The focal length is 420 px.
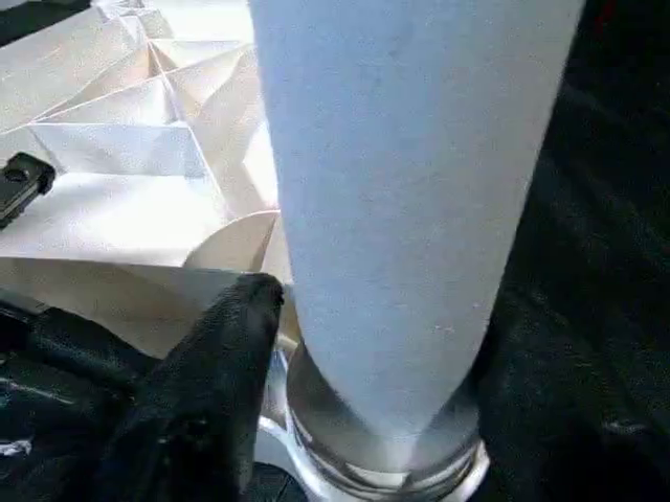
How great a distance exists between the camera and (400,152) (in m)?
0.047

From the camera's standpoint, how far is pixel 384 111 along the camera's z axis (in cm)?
4.5

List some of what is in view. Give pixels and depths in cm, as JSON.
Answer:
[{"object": "socket", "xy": [387, 460], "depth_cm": 8.9}]

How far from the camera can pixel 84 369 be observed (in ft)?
0.533

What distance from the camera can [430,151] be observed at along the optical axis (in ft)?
0.155

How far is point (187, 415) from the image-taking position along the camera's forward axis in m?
0.062

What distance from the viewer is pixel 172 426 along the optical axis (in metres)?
0.060
